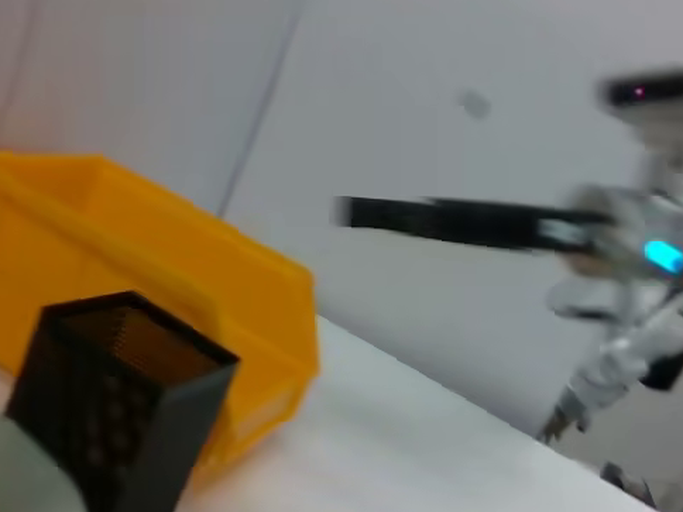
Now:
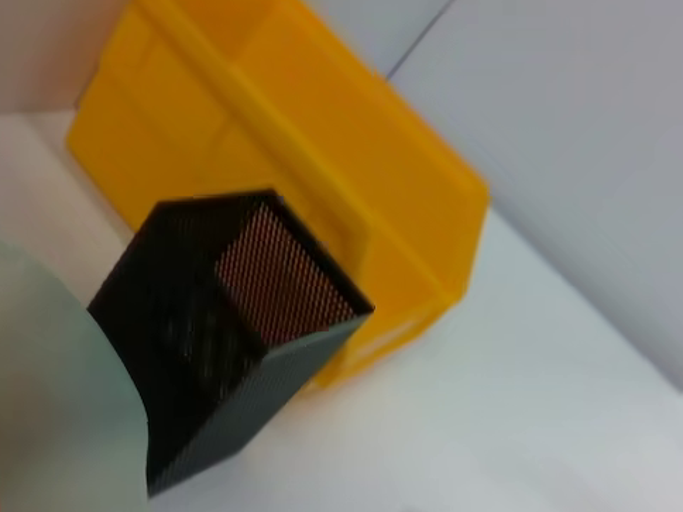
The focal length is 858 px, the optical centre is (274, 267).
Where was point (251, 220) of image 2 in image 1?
[123, 324]
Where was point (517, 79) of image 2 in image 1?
[317, 210]
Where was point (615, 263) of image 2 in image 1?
[443, 339]
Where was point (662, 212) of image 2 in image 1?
[464, 285]
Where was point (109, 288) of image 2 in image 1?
[14, 395]
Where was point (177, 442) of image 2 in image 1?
[104, 506]
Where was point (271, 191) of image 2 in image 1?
[133, 292]
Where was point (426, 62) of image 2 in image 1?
[240, 215]
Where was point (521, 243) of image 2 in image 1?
[362, 342]
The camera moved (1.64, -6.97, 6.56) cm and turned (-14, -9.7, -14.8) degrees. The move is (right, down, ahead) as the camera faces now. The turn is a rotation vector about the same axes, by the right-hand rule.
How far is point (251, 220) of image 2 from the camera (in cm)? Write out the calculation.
Same point in image 1: (123, 324)
Lens distortion: small
Corrected for the turn = (123, 324) rotated by (14, 9.7, 14.8) degrees = (285, 93)
Shift in y = 93 − 220 = -127 px
Pixels from centre = 93 − 267 = -174 px
Depth = (focal length × move down − pixels from centre × move ahead) ÷ shift = (858 × (-6.97) − (-174) × 6.56) ÷ (-127) = (-5980.26 − (-1141.44)) ÷ (-127) = -4838.82 ÷ (-127) = 38.1 cm
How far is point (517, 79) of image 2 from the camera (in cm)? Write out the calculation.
Same point in image 1: (317, 210)
Lens distortion: small
Corrected for the turn = (317, 210) rotated by (14, 9.7, 14.8) degrees = (513, 23)
Shift in y = 23 − 79 = -56 px
Pixels from centre = 23 − 267 = -244 px
Depth = (focal length × move down − pixels from centre × move ahead) ÷ shift = (858 × (-6.97) − (-244) × 6.56) ÷ (-56) = (-5980.26 − (-1600.64)) ÷ (-56) = -4379.62 ÷ (-56) = 78.2 cm
